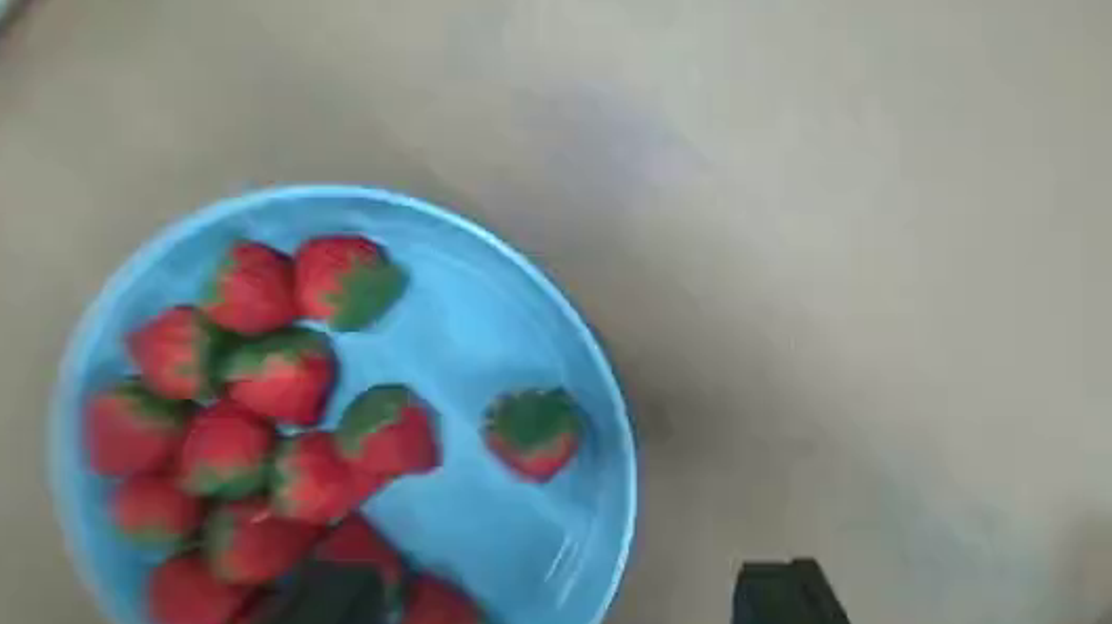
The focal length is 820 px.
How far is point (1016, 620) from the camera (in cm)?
30.1
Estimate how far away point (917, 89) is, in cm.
26.9
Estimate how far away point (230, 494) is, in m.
0.274
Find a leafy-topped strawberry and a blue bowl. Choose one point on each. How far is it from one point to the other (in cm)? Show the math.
Leafy-topped strawberry: at (534, 425), depth ≈ 26.6 cm
Blue bowl: at (482, 326), depth ≈ 28.3 cm
Gap in the image plane ≈ 3.8 cm
Depth gap = 28.3 - 26.6 = 1.7 cm
Total distance = √(gap in the image plane² + depth gap²) = √(3.8² + 1.7²) = 4.2 cm
